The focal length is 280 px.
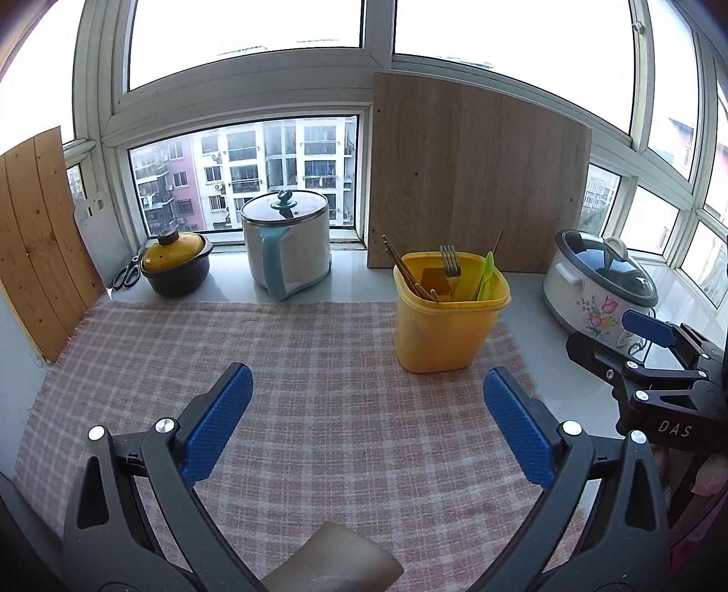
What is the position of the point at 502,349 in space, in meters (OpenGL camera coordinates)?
(0.232, -0.105, -0.426)

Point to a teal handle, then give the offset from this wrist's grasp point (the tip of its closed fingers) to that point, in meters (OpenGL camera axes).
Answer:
(272, 262), offset (-0.148, 0.075, -0.300)

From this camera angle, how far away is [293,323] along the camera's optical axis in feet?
1.516

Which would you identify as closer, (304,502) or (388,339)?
(304,502)

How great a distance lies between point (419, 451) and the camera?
29.3 cm

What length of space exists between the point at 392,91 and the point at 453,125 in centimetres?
13.6

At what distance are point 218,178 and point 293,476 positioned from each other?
0.662 m

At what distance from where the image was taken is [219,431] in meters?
0.078

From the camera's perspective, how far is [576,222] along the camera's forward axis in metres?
0.569

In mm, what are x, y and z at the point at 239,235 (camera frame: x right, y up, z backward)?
(-330, 135, -673)

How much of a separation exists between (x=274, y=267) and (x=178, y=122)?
430 mm

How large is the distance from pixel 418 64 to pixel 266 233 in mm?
483

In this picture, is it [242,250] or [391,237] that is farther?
[242,250]

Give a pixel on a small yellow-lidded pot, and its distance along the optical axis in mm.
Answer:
(175,262), 457 mm

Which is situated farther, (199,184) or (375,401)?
(199,184)

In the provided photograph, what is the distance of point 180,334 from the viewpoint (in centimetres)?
41.7

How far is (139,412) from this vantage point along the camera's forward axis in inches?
11.15

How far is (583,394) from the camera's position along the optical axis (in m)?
0.343

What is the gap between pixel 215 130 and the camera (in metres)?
0.524
